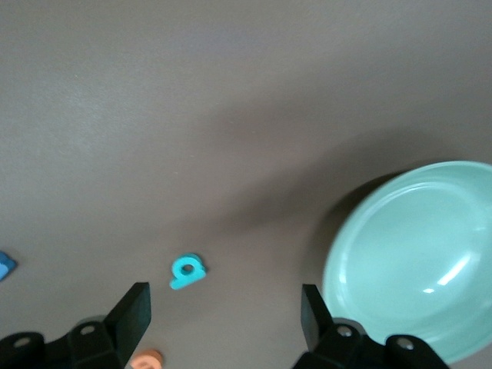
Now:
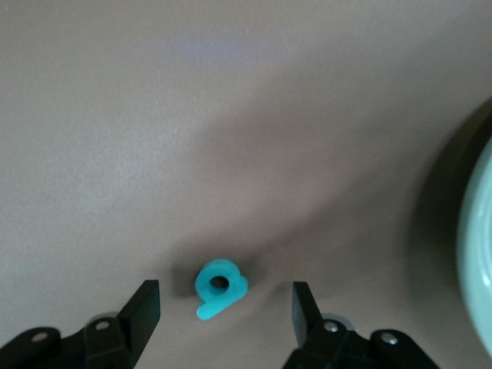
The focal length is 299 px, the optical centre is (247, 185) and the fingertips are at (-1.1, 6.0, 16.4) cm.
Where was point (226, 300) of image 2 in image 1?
[191, 279]
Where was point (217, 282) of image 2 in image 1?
[187, 267]
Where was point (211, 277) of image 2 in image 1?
[182, 264]
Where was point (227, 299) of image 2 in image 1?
[192, 278]
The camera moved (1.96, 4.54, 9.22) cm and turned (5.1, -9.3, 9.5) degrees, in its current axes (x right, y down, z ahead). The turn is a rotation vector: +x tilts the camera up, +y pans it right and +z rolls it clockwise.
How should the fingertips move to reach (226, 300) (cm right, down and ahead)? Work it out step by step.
In image 1: (191, 279)
Lens distortion: small
With the camera's turn undone = (191, 279) rotated by (-5.1, 9.3, -9.5) degrees = (258, 312)
Disparity in x = 258 - 226 = 32 px
Pixels from centre = 258 - 247 = 11 px
Depth = (focal length * move right - pixels from centre * move ahead) / disparity = (299 * 1.96 - 11 * 9.22) / 32 = (586.04 - 101.42) / 32 = 484.62 / 32 = 15.1 cm
Right of the camera = (x - centre x) * depth / focal length = (226 - 247) * 15.1 / 299 = -1.1 cm
Down from the camera = (y - centre y) * depth / focal length = (300 - 185) * 15.1 / 299 = 5.8 cm
Offset = (right, down, depth) - fingertips = (-1.1, 5.8, 15.1) - (-1.1, 6.0, 16.4) = (0.0, -0.2, -1.3) cm
Is that point where the fingertips would close? yes
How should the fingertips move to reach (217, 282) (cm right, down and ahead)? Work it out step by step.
In image 1: (187, 267)
Lens distortion: small
With the camera's turn undone = (187, 267) rotated by (-5.1, 9.3, -9.5) degrees = (252, 300)
Disparity in x = 252 - 217 = 35 px
Pixels from centre = 252 - 247 = 5 px
Depth = (focal length * move right - pixels from centre * move ahead) / disparity = (299 * 1.96 - 5 * 9.22) / 35 = (586.04 - 46.1) / 35 = 539.94 / 35 = 15.4 cm
Right of the camera = (x - centre x) * depth / focal length = (217 - 247) * 15.4 / 299 = -1.5 cm
Down from the camera = (y - centre y) * depth / focal length = (282 - 185) * 15.4 / 299 = 5.0 cm
Offset = (right, down, depth) - fingertips = (-1.5, 5.0, 15.4) - (-1.1, 6.0, 16.4) = (-0.4, -1.0, -1.0) cm
Is that point where the fingertips would close? maybe
